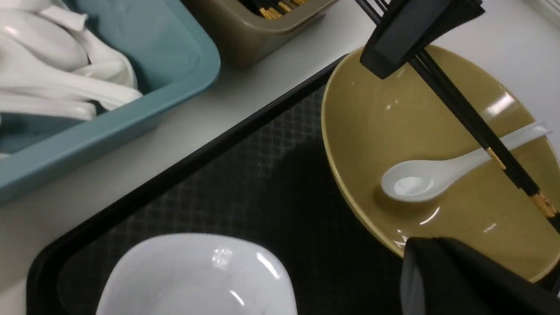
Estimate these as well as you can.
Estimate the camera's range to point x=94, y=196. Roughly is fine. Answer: approximately 30 cm
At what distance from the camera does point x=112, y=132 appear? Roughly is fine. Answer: approximately 24 cm
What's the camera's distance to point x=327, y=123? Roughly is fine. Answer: approximately 30 cm
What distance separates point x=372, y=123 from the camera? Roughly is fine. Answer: approximately 38 cm
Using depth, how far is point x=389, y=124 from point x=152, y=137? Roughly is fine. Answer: approximately 22 cm
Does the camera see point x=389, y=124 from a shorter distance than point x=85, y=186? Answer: nope
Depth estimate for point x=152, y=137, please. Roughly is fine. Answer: approximately 34 cm
